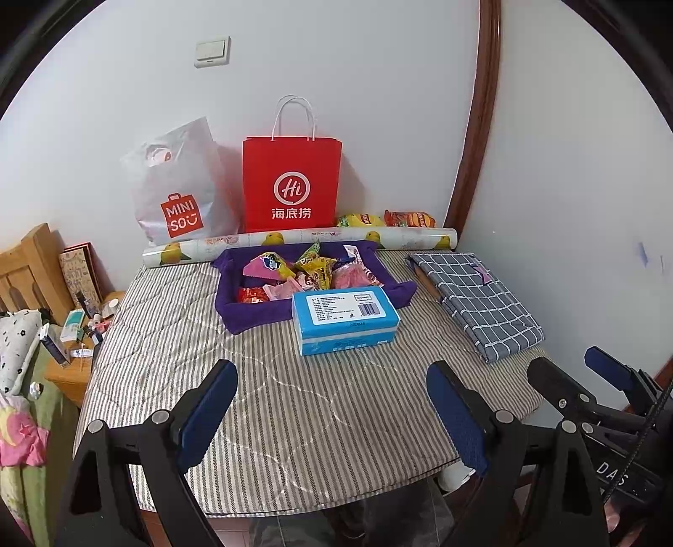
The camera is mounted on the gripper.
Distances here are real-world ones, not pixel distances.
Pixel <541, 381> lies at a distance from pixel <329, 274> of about 412 mm.
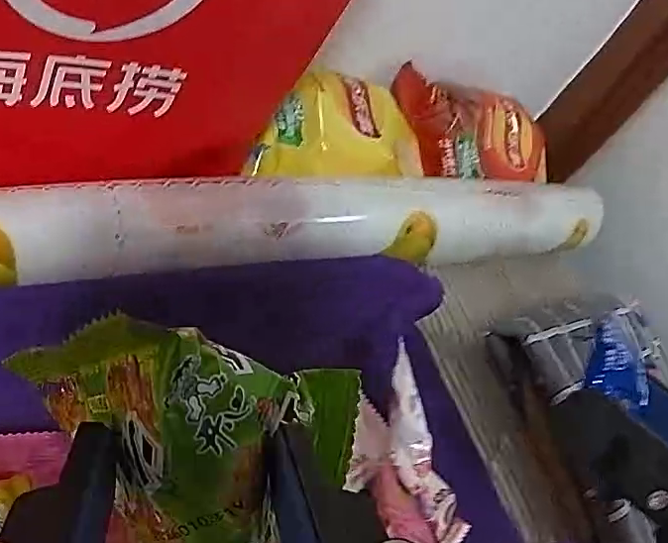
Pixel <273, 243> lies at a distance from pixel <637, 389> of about 176 mm.
